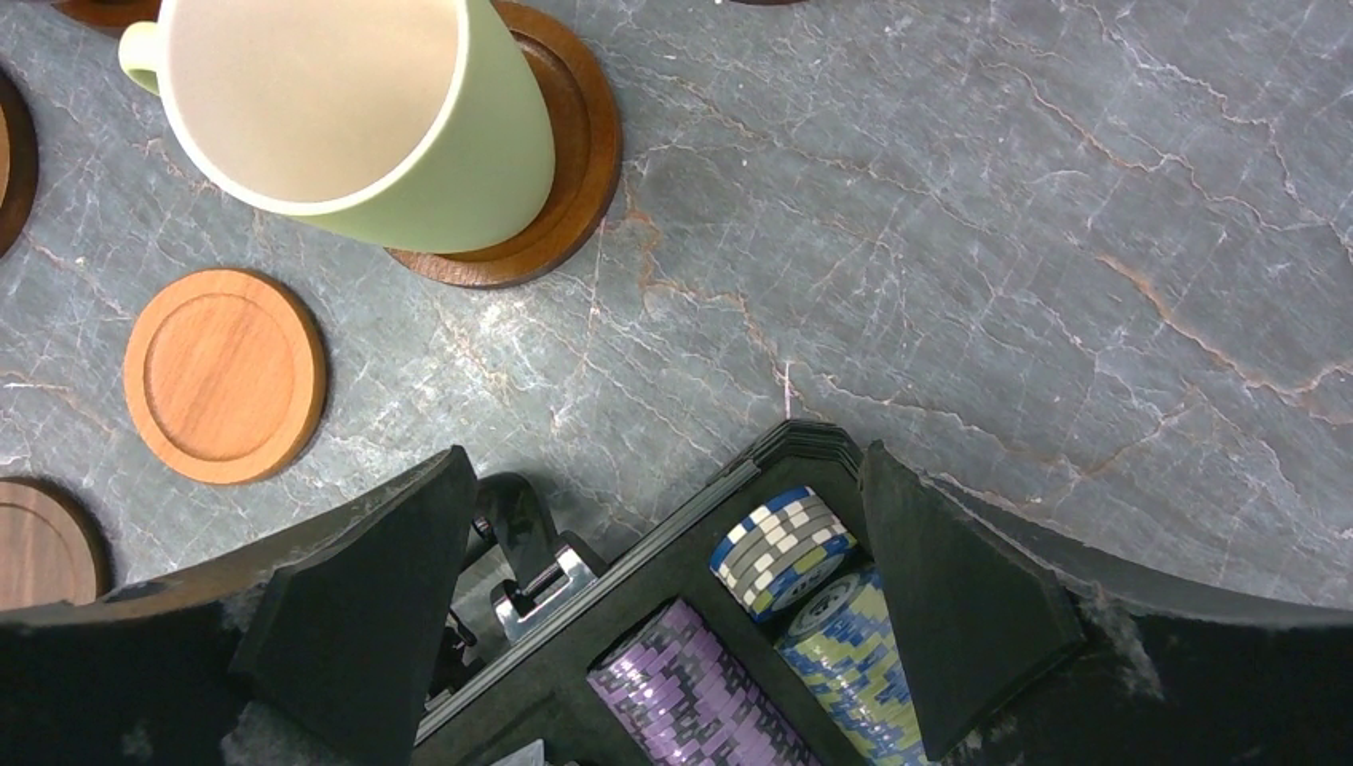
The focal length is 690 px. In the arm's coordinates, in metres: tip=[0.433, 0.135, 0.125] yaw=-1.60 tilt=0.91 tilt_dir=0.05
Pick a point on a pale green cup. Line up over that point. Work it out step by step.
Pale green cup: at (355, 107)
Going straight down, the gripper lands at: (700, 434)
Gap right in the picture ≈ -0.110 m
Gap up in the picture ≈ 0.110 m
Picture right, in the arm's axes = (cos(yaw), sin(yaw)) = (cos(-1.60), sin(-1.60)) = (-0.029, -1.000)
Picture up, in the arm's axes = (-sin(yaw), cos(yaw)) = (1.000, -0.029)
Move = gap right × picture right + gap up × picture up = -0.110 × (-0.029, -1.000) + 0.110 × (1.000, -0.029) = (0.113, 0.107) m
Target = tip + move = (0.433, 0.135) + (0.113, 0.107) = (0.546, 0.242) m
Distance to move = √(0.113² + 0.107²) = 0.156 m
Already lined up (within 0.02 m)? 0.156 ≥ 0.02, so no
